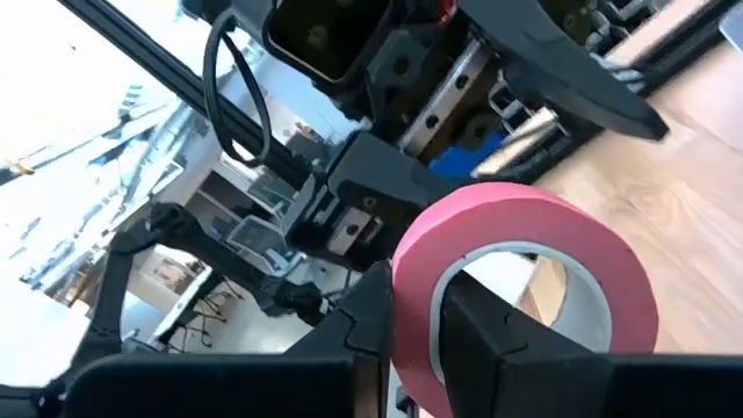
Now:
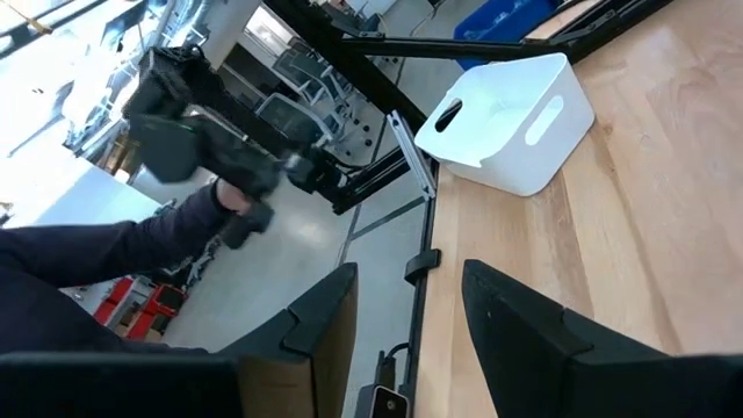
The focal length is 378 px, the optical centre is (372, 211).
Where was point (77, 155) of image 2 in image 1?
[34, 288]
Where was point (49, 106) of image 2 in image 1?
[14, 240]
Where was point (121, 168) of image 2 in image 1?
[80, 300]
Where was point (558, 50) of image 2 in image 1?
[510, 180]
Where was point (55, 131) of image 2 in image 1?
[15, 262]
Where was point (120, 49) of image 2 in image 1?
[98, 182]
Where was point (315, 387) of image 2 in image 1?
on the gripper
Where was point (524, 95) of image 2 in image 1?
hidden
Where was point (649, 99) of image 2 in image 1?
hidden
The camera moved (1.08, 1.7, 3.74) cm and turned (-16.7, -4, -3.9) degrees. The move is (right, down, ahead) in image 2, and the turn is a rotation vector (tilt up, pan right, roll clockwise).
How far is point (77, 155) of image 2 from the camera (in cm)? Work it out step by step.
In image 1: (34, 288)
Lens distortion: small
Without the rotation = (34, 288) rotated by (16.7, 4, 3.9) degrees = (80, 155)
Parallax in x = 80 - 77 = 3 px, too small to triangulate
Depth ≈ 404.1 cm
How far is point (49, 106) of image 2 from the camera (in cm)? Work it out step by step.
In image 1: (14, 240)
Lens distortion: small
Without the rotation = (14, 240) rotated by (16.7, 4, 3.9) degrees = (54, 107)
Parallax in x = 54 - 49 = 5 px, too small to triangulate
Depth ≈ 367.8 cm
